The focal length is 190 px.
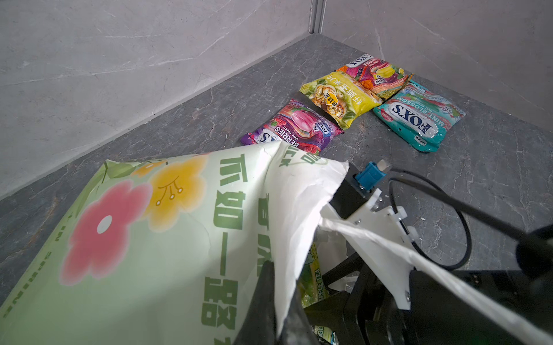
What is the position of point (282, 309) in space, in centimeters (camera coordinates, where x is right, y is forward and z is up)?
(0.2, 6.4, -4.5)

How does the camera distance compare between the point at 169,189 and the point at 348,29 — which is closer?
the point at 169,189

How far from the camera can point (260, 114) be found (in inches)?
16.85

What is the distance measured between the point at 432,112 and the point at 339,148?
0.199 metres

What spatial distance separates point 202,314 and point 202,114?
0.389m

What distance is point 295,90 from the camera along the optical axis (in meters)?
0.475

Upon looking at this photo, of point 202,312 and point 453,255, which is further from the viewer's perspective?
point 453,255

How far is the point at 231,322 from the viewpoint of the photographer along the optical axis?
10.1cm

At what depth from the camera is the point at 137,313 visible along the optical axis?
0.105 meters

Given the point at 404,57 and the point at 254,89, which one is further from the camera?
the point at 404,57

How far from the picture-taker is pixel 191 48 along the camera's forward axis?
435 millimetres

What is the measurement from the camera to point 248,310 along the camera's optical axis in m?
0.065

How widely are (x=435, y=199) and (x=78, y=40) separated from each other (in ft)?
2.046

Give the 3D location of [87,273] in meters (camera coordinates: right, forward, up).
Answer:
(-0.113, 0.116, -0.062)

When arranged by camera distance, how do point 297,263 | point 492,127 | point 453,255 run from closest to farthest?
point 297,263
point 453,255
point 492,127

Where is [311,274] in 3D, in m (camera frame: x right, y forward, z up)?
(0.038, 0.210, -0.114)

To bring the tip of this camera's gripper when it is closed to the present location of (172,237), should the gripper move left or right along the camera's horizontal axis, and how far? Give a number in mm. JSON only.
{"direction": "left", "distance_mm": 62}

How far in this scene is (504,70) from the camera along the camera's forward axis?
0.442m

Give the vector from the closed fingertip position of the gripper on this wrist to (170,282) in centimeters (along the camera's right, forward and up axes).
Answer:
(-5.8, 1.4, -1.1)

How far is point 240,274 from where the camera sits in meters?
0.107

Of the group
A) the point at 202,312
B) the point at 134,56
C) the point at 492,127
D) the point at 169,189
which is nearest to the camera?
the point at 202,312

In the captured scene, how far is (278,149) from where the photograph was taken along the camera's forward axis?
0.136 meters

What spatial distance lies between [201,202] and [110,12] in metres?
0.389

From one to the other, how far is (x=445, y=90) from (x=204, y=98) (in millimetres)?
588

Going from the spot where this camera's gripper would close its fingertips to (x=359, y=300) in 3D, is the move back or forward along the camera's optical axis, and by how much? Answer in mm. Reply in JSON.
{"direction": "forward", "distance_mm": 32}

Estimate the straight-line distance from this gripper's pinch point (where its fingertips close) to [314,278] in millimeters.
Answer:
139

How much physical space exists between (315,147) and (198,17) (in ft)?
1.181
